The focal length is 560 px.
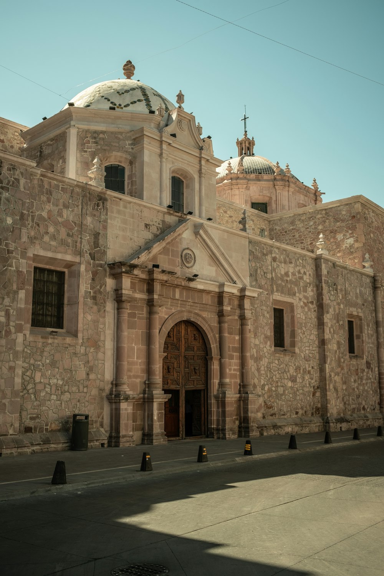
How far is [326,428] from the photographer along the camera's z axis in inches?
899

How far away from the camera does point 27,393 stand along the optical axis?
13.1m

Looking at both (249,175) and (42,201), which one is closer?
(42,201)

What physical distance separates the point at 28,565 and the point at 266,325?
53.9ft

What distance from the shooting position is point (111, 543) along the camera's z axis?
18.7ft

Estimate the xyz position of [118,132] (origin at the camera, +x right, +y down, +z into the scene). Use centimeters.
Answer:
(-269, -567, 2059)

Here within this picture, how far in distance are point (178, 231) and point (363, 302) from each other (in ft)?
43.5

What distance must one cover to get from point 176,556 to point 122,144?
682 inches

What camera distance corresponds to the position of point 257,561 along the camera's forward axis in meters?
5.08

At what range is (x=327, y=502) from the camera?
789 centimetres

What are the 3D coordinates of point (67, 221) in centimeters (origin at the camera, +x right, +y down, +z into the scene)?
(-323, -173, 1460)

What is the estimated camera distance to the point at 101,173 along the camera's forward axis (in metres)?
17.7

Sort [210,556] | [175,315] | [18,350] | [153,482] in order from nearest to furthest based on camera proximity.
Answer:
[210,556], [153,482], [18,350], [175,315]

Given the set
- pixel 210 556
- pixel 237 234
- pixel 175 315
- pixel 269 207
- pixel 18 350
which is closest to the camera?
pixel 210 556

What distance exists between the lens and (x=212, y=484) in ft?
31.0

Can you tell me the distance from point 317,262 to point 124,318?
461 inches

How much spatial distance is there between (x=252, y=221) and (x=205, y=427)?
15.3 meters

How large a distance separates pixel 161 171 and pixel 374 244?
14.3m

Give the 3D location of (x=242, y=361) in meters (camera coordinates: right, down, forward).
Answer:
(1.69, 2.50, 19.03)

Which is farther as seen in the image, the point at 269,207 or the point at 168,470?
the point at 269,207

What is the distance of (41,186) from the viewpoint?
46.2ft

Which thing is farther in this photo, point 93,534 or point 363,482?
point 363,482

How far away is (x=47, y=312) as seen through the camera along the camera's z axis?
47.1ft
